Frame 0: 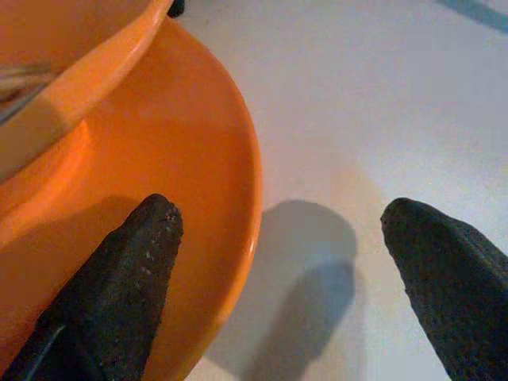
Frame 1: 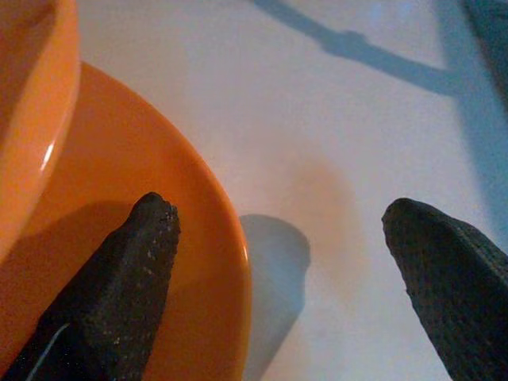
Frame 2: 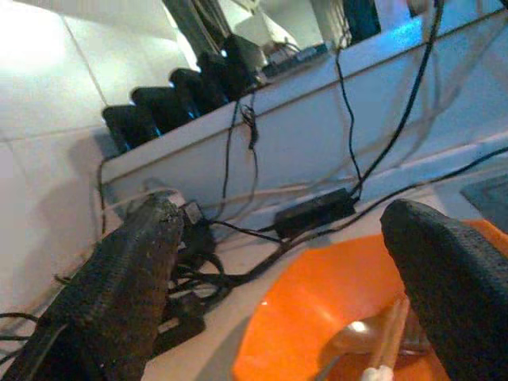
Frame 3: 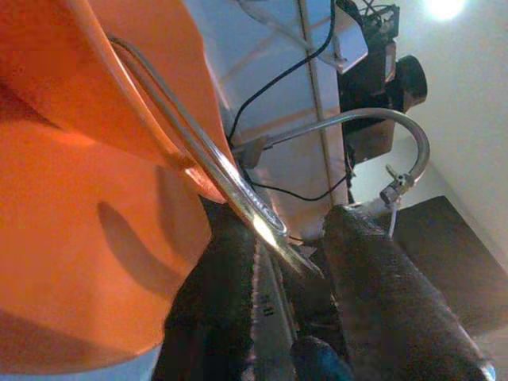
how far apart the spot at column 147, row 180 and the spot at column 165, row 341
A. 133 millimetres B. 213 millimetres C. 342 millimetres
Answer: A.
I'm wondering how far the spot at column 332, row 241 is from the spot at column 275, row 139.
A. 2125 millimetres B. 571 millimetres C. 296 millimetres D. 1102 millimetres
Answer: B.
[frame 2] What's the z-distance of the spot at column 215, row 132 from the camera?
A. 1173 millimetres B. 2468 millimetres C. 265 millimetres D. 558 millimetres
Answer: D.
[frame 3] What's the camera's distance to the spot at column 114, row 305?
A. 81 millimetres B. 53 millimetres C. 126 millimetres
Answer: C.
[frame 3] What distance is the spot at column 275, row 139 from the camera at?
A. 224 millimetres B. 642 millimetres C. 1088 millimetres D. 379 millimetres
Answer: B.
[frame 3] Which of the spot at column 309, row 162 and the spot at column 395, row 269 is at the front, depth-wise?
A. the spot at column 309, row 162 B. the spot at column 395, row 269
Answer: B.
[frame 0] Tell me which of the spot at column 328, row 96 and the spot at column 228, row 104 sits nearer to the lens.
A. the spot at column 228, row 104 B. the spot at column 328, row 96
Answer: A.
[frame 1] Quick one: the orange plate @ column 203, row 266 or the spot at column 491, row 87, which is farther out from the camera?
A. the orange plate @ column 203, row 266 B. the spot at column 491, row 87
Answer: B.
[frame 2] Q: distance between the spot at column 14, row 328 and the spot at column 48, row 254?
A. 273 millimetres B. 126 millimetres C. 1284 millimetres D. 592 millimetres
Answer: B.
